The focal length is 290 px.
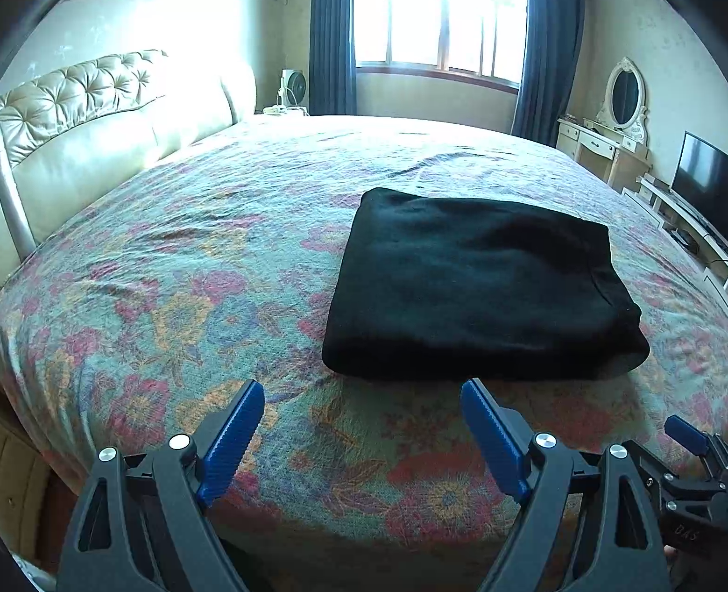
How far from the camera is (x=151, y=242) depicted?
1.211 feet

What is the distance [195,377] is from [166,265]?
20.8 cm

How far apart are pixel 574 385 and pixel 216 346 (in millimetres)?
318

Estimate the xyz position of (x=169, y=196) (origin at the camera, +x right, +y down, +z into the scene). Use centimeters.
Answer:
(-44.8, -23.6, 52.3)

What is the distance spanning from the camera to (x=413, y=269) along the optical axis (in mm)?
230

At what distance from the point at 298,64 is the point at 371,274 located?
319.9cm

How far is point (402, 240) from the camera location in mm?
260

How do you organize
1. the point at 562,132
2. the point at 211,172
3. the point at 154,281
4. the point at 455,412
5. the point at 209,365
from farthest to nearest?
the point at 562,132 → the point at 211,172 → the point at 154,281 → the point at 209,365 → the point at 455,412

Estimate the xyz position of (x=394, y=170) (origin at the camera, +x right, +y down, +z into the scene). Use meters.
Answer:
(0.067, -0.274, 0.582)

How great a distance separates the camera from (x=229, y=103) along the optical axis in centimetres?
118.6

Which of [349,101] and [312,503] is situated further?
[349,101]

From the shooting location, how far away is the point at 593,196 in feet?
2.145

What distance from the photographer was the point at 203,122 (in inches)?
40.76

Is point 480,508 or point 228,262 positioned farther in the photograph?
point 228,262

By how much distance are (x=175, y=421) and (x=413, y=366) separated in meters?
0.182

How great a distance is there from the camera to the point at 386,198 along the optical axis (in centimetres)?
32.7

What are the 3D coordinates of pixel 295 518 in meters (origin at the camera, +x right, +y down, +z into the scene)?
(-0.040, 0.132, 0.129)

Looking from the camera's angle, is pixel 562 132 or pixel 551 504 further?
pixel 562 132

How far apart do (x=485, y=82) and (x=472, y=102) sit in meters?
0.308

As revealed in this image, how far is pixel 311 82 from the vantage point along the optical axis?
2295 millimetres

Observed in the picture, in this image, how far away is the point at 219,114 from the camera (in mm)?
1127

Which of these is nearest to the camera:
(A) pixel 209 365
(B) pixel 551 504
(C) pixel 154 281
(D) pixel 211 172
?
(B) pixel 551 504

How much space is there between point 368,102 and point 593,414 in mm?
3237
